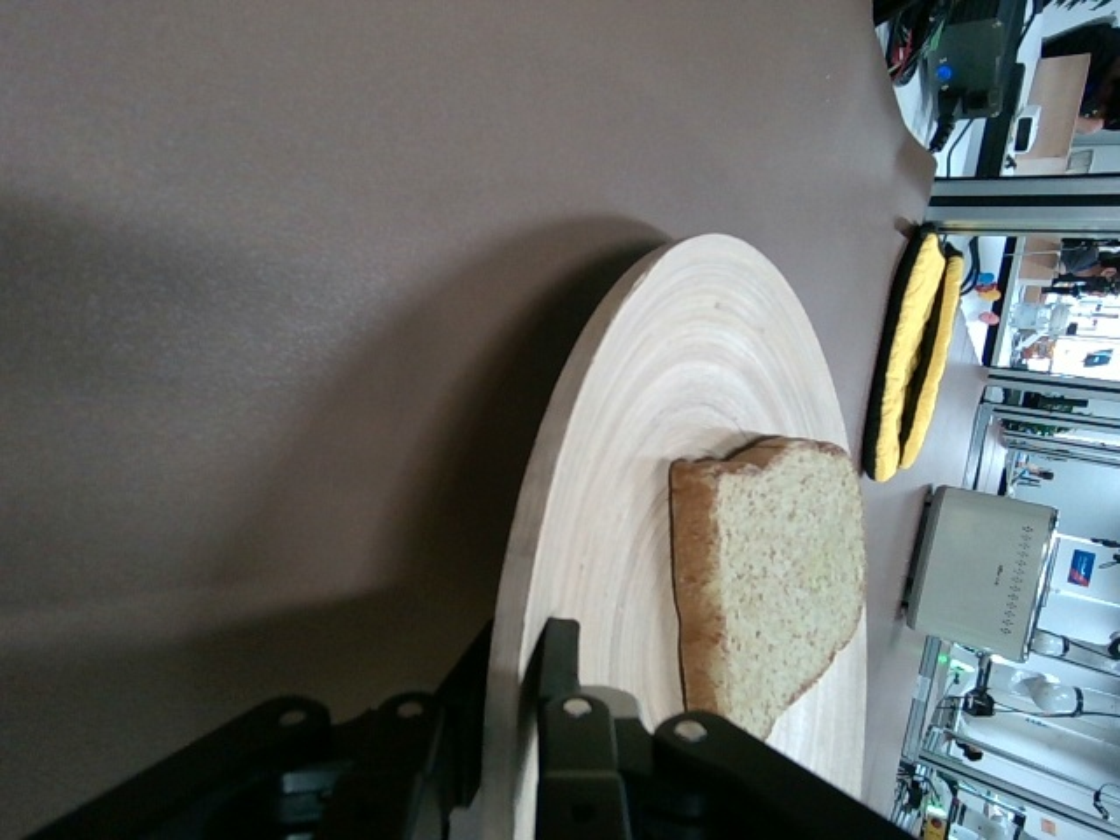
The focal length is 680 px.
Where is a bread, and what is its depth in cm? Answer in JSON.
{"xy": [767, 520], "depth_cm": 26.4}
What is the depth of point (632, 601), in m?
0.22
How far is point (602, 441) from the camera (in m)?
0.18
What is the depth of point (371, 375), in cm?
15.4
